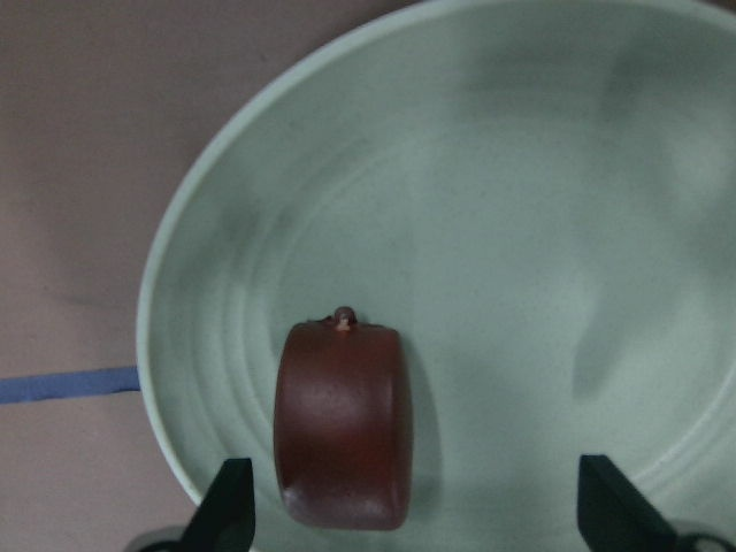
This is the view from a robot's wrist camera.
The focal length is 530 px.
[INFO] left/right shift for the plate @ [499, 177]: right by 0.021 m
